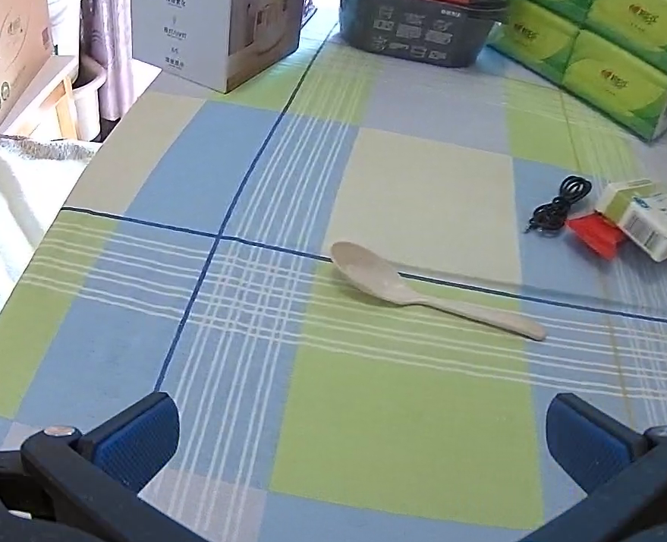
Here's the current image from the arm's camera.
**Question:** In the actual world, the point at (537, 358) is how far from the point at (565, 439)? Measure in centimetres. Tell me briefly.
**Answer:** ~23.6 cm

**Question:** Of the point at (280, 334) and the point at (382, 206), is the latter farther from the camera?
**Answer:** Yes

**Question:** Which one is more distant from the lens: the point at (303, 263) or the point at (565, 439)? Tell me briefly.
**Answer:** The farther one is the point at (303, 263).

